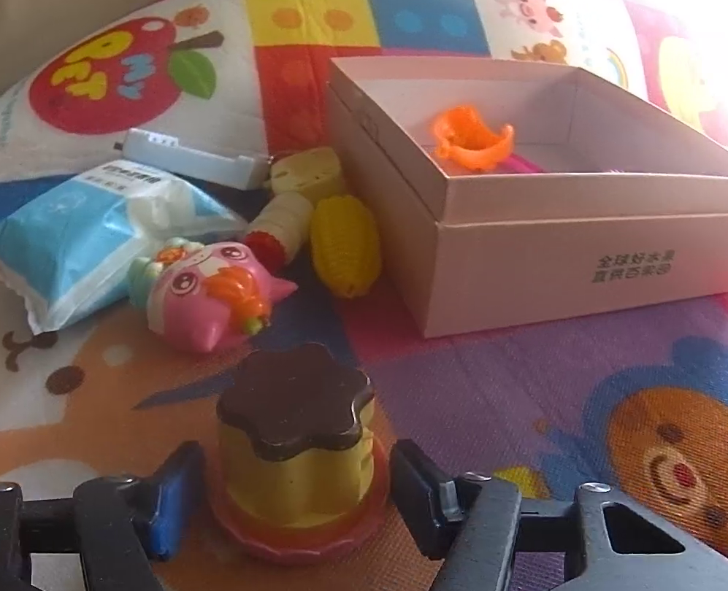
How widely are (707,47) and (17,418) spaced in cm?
74.9

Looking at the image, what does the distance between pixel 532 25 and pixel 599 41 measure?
0.274ft

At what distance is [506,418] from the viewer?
0.18 metres

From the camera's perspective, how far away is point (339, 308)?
0.23 metres

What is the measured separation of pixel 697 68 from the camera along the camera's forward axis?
1.685 ft

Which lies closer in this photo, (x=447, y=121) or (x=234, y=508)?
(x=234, y=508)

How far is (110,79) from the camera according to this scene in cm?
32.5

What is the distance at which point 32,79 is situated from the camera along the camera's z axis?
0.33 meters

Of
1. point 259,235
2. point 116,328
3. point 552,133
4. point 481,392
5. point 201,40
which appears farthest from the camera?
point 552,133

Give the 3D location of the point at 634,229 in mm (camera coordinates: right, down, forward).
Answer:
(115, -29, 210)

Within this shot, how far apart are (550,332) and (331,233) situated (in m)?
0.10

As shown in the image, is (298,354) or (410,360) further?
(410,360)

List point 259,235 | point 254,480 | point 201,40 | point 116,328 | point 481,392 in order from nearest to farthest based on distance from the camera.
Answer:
point 254,480 → point 481,392 → point 116,328 → point 259,235 → point 201,40

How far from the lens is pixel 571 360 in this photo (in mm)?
209

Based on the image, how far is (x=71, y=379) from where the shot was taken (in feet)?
0.62

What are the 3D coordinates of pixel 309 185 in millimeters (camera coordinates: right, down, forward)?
(-27, -56, 273)

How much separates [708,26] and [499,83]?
43.5 centimetres

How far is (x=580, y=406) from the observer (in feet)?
0.62

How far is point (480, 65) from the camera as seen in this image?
350 mm

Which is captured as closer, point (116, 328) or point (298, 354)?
point (298, 354)

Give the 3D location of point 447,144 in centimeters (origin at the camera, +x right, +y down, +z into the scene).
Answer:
(5.6, -9.8, 34.3)

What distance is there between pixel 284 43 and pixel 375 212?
19.6 centimetres

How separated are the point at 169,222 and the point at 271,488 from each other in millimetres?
160
